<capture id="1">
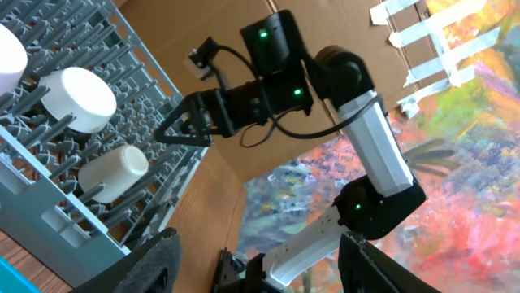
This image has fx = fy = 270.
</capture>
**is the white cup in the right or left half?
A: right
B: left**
B: left

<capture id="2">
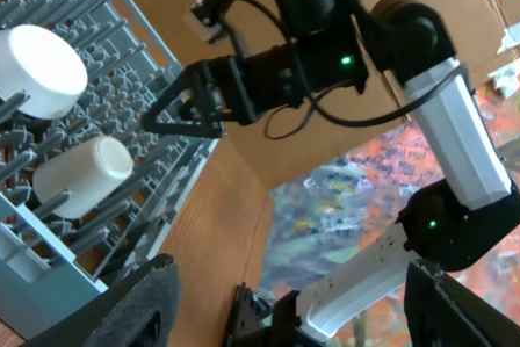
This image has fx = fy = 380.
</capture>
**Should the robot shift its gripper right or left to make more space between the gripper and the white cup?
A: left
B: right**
B: right

